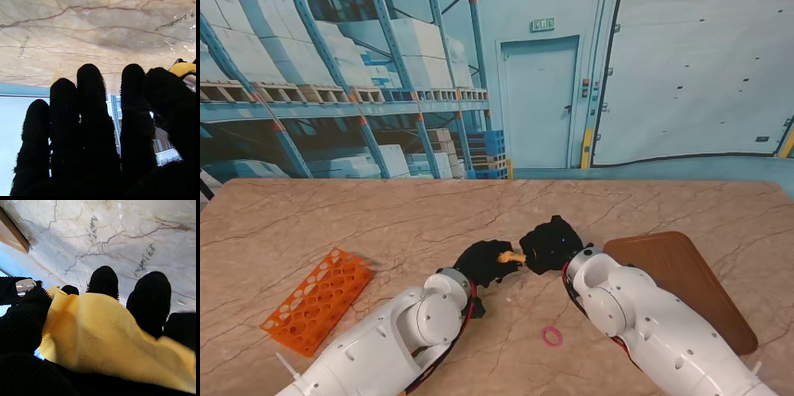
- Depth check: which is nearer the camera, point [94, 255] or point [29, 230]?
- point [94, 255]
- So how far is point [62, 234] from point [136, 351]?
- 16.6 centimetres
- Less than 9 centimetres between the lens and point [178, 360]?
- yes
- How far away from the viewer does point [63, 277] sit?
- 34.3 centimetres
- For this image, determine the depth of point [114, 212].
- 10.7 centimetres
